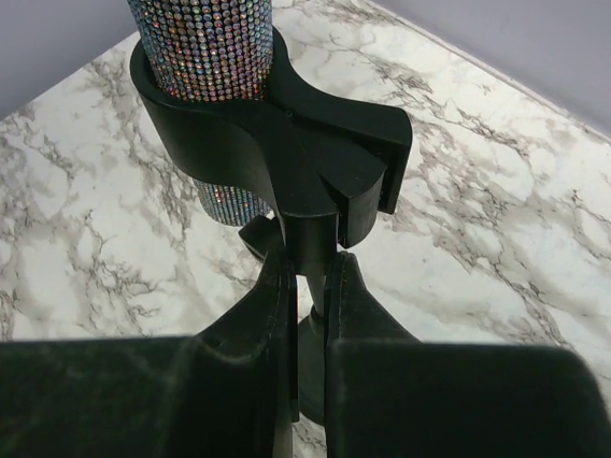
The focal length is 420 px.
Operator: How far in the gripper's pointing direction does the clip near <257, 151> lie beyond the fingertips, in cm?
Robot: 0.9
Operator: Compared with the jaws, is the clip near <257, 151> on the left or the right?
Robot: left
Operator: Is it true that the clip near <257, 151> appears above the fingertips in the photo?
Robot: yes
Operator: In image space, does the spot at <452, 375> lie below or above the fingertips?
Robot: below
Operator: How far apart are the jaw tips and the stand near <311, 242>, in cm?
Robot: 3.4
